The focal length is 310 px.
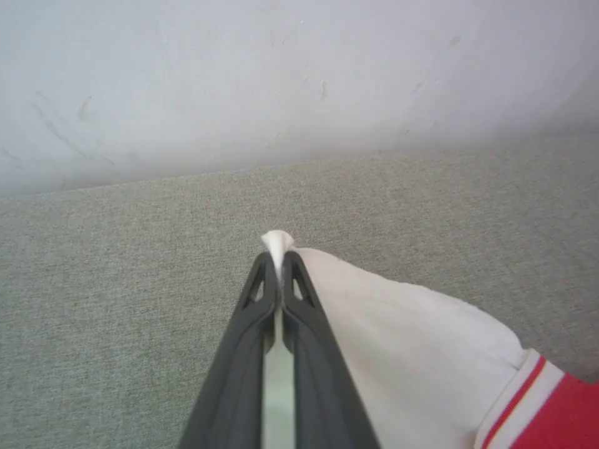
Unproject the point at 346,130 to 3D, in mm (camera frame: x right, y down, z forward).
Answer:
(54, -109, 355)

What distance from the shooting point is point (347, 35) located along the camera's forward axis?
0.261m

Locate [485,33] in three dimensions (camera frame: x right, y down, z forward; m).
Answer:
(0.173, -0.177, 0.279)

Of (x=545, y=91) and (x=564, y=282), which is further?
(x=545, y=91)

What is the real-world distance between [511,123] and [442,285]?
0.310m

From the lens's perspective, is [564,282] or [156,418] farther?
[564,282]

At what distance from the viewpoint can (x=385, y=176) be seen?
266 mm

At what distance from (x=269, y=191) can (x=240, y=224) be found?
42 mm

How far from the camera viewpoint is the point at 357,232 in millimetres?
219

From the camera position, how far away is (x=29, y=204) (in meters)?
0.229

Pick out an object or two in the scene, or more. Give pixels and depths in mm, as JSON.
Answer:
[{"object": "pale smooth wall", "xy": [265, 80], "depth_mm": 286}]

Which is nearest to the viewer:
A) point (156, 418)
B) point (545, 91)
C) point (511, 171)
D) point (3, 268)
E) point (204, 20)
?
point (156, 418)

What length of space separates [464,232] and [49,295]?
0.276m

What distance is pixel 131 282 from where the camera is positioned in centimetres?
18.8

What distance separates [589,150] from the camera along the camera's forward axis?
306 millimetres

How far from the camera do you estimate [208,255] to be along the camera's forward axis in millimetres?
203

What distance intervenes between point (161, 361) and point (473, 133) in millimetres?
419

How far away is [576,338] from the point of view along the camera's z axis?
0.585ft
